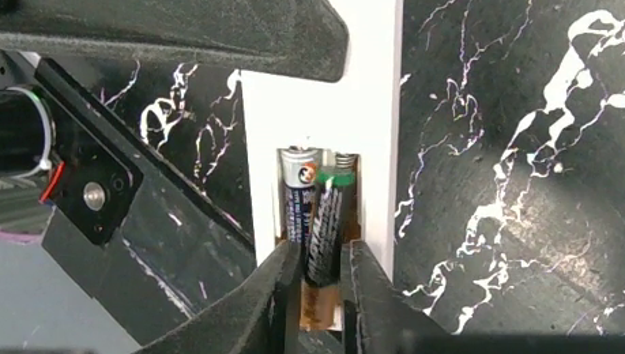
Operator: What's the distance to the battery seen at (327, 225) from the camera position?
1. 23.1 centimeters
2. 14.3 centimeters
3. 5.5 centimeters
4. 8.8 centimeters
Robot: 2.
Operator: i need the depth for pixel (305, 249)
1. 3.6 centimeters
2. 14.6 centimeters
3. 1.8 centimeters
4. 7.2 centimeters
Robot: 2.
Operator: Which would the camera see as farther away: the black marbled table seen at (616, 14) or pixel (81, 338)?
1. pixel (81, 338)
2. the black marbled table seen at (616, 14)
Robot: 1.
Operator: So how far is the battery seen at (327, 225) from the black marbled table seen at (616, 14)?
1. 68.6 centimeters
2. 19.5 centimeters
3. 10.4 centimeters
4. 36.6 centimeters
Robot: 2.
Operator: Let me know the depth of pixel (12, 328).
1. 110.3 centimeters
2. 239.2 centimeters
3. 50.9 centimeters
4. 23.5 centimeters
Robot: 3.
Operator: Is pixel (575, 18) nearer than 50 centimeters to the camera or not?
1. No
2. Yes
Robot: 2.
